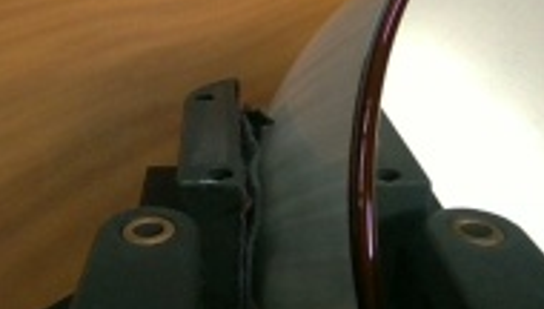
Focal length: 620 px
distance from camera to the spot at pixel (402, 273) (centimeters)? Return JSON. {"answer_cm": 7.8}
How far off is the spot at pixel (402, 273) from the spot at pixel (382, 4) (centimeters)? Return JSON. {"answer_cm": 3.7}
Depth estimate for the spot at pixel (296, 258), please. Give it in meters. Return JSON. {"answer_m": 0.084}
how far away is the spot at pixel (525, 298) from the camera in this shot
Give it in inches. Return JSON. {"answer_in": 2.5}
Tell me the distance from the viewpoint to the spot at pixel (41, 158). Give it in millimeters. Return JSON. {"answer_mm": 134}
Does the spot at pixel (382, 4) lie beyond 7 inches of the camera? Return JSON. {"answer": false}
